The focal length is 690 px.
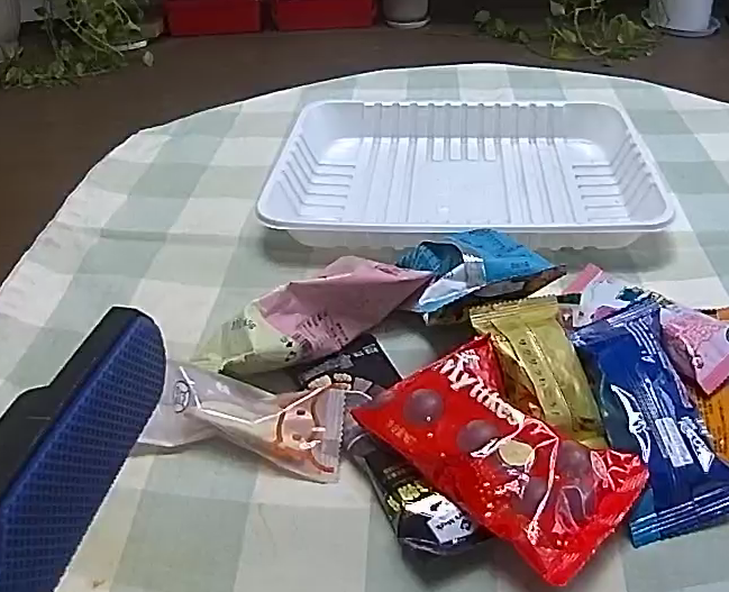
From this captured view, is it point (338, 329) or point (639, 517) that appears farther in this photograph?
point (338, 329)

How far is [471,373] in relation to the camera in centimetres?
31.1

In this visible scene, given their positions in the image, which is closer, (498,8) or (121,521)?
(121,521)

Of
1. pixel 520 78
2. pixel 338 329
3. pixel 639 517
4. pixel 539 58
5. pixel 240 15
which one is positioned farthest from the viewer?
pixel 240 15

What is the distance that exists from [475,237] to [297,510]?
187 mm

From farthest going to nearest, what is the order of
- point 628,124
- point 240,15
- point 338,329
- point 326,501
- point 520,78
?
point 240,15
point 520,78
point 628,124
point 338,329
point 326,501

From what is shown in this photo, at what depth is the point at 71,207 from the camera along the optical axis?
51.5 cm

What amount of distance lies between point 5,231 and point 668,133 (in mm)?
1340

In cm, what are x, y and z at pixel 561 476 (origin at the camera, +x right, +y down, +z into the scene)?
(7.7, 7.7, 27.2)

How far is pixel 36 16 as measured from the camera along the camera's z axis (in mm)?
2204

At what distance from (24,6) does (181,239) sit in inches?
89.71

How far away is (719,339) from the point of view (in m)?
0.338

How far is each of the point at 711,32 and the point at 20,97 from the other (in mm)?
2378

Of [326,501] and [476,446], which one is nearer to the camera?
[476,446]

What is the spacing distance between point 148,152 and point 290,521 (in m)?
0.396

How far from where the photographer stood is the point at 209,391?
33.9 centimetres

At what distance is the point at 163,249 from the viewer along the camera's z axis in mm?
475

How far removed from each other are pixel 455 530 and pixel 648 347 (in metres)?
0.132

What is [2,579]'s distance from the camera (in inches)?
2.76

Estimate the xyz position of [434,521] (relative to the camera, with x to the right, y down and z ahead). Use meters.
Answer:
(0.027, 0.097, 0.283)

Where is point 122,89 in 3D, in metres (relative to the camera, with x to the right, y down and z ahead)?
(-0.737, -0.581, 1.933)

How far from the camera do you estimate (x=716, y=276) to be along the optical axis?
1.366ft

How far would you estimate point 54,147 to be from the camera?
1677mm
